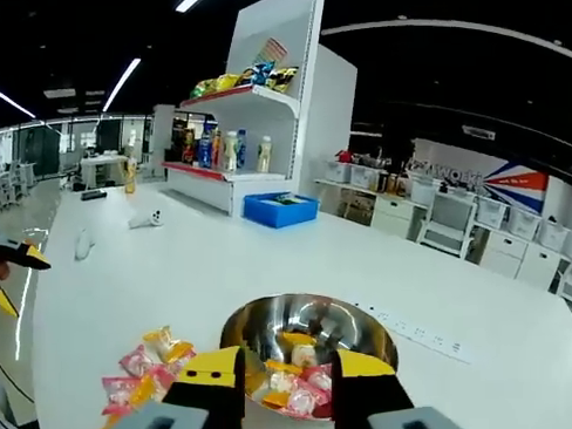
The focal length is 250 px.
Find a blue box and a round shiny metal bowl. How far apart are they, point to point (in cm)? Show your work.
Blue box: pixel (276, 216), depth ≈ 89.3 cm
Round shiny metal bowl: pixel (335, 324), depth ≈ 31.2 cm
Offset in the image plane ≈ 21.7 cm
Depth offset = 89.3 − 31.2 = 58.1 cm
Straight-line distance = √(offset in the image plane² + depth offset²) = √(21.7² + 58.1²) = 62.0 cm
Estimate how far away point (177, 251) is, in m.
0.62
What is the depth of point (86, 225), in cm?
67.8
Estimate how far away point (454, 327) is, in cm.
41.8
